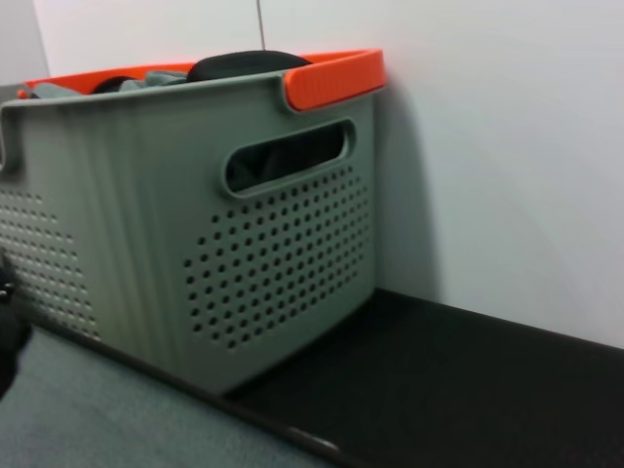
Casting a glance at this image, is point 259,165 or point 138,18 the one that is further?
point 138,18

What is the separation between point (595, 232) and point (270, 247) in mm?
198

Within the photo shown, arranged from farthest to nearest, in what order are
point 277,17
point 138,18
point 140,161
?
point 138,18 > point 277,17 > point 140,161

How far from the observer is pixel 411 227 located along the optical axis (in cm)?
44.8

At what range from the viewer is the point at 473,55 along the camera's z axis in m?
0.379

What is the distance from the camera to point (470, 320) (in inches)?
16.81

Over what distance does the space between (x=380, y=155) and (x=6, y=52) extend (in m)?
0.597

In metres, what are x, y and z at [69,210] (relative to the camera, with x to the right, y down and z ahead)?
(-0.125, -0.013, 0.300)

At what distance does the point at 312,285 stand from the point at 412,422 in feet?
0.373

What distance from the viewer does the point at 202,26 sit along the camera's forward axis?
56.0 centimetres

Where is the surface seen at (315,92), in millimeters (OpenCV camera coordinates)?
(-2, -82, 340)

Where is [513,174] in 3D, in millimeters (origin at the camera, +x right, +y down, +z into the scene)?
(126, -40, 384)

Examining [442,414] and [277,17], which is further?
[277,17]

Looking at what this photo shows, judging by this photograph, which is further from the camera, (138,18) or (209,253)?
(138,18)

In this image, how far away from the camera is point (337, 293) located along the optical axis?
0.421 meters

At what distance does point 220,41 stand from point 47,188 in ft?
0.957

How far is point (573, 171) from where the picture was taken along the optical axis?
1.181ft

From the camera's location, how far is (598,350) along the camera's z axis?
379 mm

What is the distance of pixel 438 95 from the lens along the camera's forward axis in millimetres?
402

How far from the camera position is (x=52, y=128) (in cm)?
27.8

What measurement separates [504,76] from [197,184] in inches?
8.00

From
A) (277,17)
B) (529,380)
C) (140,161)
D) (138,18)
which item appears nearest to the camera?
(140,161)

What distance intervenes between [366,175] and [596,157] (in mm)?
148
